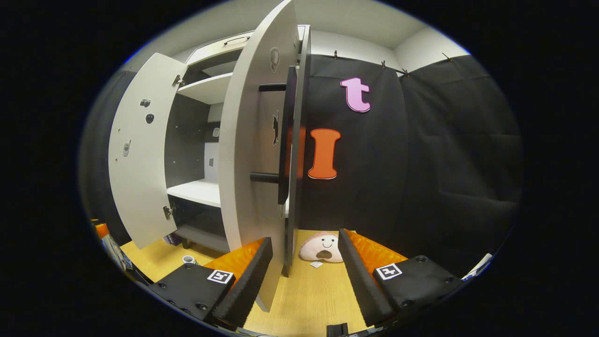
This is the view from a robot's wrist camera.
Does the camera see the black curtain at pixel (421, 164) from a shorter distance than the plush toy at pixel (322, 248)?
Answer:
No
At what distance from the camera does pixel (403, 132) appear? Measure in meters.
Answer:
0.765 m
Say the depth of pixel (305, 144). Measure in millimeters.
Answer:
799 mm
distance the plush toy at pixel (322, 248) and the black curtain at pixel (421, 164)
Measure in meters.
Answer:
0.801 m
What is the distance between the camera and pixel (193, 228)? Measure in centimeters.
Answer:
49.6 cm
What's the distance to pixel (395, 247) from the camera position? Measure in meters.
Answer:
0.778 m
